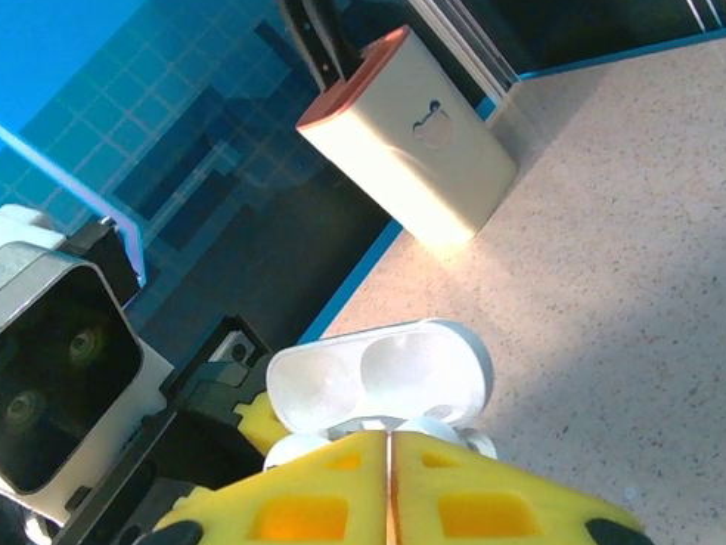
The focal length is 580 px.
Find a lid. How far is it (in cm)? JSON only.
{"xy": [424, 368], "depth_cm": 11.4}
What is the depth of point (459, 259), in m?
0.621
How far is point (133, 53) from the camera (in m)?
0.662
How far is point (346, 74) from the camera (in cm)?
60.6
